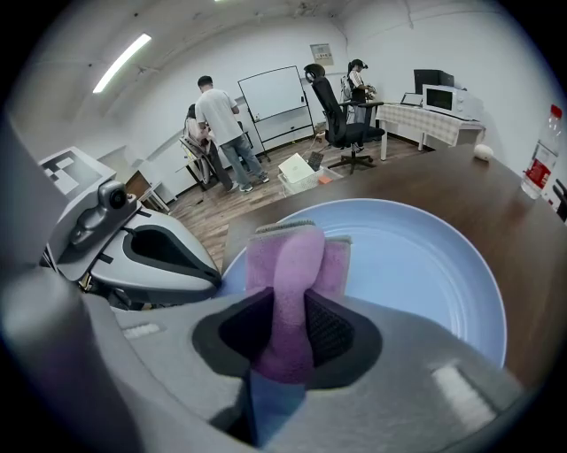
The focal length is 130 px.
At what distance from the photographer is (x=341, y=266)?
0.374 ft

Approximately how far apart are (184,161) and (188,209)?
1.484 metres

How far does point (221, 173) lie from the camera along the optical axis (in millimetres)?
2072

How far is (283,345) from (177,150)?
4.198 meters

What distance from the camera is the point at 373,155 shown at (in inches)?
71.46

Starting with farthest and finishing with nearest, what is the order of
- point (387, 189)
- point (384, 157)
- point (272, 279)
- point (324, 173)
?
point (384, 157) > point (324, 173) > point (387, 189) > point (272, 279)

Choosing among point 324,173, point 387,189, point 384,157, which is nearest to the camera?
point 387,189

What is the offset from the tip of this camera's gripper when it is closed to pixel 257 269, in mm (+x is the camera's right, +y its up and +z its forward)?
(-21, 9, 14)

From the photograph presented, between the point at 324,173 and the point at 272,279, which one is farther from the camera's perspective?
the point at 324,173

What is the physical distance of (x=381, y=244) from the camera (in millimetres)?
125

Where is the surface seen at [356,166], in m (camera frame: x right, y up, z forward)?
(0.987, 0.789, 1.685)

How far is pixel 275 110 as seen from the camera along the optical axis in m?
2.371

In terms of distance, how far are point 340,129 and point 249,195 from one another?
148.9cm

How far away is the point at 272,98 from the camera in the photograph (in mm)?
2191

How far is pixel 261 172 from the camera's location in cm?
199.7

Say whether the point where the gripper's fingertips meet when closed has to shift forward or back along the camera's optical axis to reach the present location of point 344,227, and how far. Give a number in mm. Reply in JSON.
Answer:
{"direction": "forward", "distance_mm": 41}

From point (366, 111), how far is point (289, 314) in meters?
1.556

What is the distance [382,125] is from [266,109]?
7.437 feet

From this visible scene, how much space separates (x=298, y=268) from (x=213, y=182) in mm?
3375

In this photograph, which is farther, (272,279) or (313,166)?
(313,166)

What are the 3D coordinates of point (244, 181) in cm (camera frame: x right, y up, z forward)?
(-65.4, 62.6, 195.0)

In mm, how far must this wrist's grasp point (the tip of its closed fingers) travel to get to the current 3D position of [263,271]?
20

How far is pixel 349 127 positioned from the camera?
3.934ft

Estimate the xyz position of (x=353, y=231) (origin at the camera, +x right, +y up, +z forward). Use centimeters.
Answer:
(7.5, -1.0, 14.2)

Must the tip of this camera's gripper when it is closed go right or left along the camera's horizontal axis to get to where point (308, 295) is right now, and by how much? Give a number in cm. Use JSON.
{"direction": "right", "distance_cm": 2.3}

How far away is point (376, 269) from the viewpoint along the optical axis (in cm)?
11.5
